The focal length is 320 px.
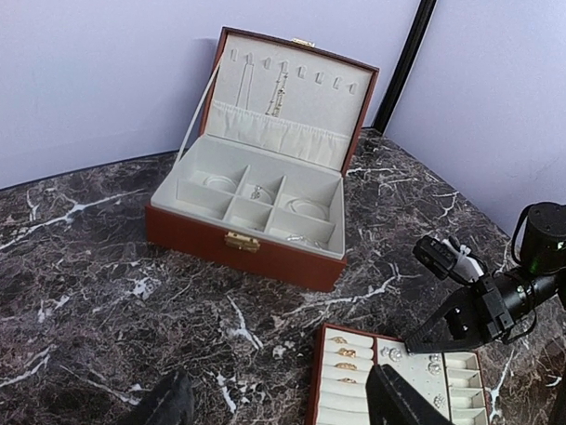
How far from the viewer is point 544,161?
0.56 metres

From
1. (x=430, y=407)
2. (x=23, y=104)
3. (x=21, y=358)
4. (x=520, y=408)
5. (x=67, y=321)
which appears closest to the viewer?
(x=430, y=407)

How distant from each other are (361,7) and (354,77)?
301 mm

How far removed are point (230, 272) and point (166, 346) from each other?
0.388 feet

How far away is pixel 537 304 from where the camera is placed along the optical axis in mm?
274

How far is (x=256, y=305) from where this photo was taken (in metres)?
0.34

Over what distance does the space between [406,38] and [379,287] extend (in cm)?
68.8

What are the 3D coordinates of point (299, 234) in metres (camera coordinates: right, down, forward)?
(0.023, 0.030, 0.430)

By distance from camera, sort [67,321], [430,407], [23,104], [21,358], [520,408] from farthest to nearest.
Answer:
[23,104]
[520,408]
[67,321]
[21,358]
[430,407]

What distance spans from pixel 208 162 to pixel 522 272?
451mm

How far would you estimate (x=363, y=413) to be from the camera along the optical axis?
0.24 meters

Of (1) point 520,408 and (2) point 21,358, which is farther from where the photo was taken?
(1) point 520,408

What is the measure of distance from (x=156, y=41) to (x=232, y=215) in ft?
0.93

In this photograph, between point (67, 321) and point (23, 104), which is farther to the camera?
point (23, 104)

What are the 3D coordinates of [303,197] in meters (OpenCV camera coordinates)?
(0.031, -0.023, 0.490)

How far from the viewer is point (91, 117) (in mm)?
412

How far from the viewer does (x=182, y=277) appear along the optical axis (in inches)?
13.38

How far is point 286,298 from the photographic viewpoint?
0.35 meters

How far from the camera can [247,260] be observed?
35.7 cm

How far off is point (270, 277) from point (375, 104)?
677 mm

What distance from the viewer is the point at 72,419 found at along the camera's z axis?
18.9 centimetres

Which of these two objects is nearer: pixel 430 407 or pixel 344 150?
pixel 430 407

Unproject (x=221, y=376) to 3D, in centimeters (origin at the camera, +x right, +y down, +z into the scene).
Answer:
(-5.6, 15.2, 26.7)
